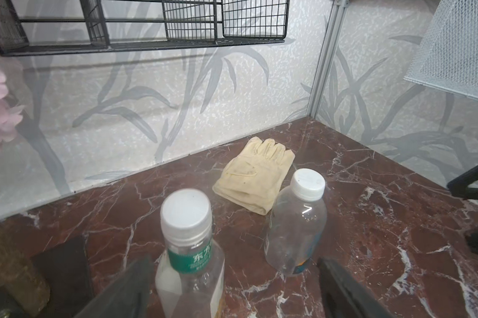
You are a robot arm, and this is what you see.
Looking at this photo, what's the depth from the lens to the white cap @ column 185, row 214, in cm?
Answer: ~16.2 centimeters
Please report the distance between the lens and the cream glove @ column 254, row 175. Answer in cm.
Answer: ~50.6 centimeters
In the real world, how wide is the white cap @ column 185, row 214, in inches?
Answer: ~1.5 inches
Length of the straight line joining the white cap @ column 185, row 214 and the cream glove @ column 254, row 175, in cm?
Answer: ~35.5 centimeters
